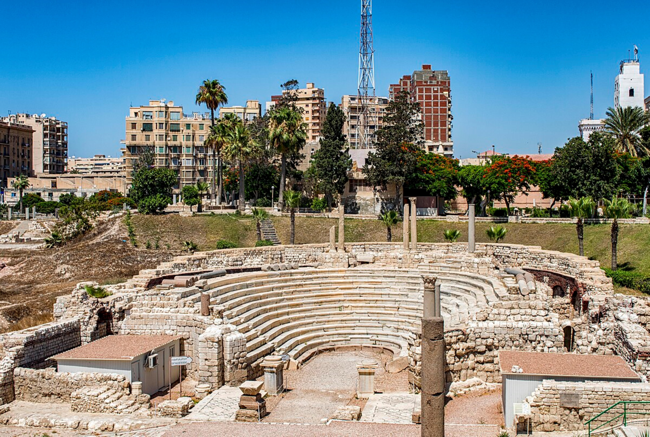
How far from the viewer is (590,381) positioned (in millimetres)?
15055

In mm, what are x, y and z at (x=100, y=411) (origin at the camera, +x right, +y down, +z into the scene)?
(-6514, 5592, 18516)

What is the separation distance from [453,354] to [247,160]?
59462mm

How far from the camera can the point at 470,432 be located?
1515cm

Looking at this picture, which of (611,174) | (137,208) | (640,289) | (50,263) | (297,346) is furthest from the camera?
(137,208)

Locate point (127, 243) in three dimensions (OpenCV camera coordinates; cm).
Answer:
(-1608, 201, 5209)

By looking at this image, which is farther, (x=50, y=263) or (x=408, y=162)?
(x=408, y=162)

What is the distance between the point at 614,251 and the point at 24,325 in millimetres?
32711

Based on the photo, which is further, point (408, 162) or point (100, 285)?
point (408, 162)

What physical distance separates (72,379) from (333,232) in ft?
66.6

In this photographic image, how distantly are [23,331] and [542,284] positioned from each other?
23194 mm

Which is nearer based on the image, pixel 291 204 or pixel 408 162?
pixel 291 204

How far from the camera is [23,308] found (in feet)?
104

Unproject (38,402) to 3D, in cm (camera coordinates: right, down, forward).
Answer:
(-880, 566, 1959)

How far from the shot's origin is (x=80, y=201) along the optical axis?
7194cm

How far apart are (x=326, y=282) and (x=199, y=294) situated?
7.51 m

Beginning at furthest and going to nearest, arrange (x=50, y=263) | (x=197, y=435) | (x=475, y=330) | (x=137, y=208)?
(x=137, y=208)
(x=50, y=263)
(x=475, y=330)
(x=197, y=435)

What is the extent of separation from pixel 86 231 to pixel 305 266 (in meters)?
30.8

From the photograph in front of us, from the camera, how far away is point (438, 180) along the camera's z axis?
67312mm

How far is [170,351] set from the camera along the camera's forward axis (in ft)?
72.0

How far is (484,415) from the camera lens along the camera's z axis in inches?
667

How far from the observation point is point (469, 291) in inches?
1155

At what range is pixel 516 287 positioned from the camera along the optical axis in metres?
25.9
